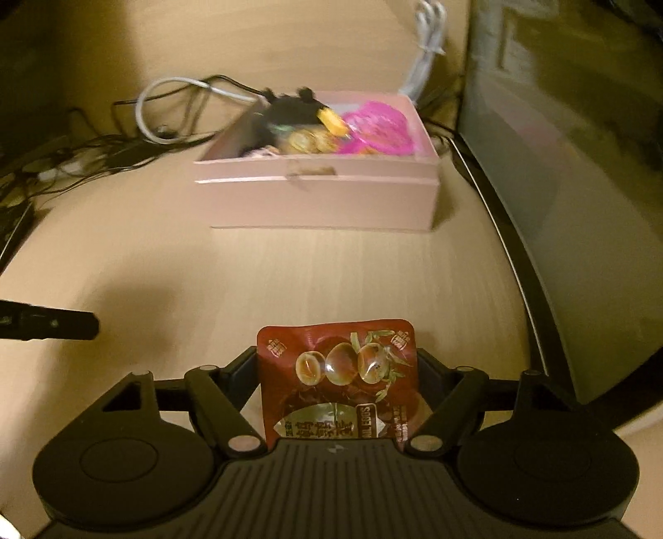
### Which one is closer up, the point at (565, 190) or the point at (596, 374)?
The point at (596, 374)

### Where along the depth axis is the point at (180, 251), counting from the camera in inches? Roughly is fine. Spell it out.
Ten inches

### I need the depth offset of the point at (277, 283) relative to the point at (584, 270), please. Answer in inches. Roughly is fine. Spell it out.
Four inches

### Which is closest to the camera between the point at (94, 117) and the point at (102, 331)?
The point at (102, 331)

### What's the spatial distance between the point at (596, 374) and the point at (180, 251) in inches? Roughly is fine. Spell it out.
Twelve inches

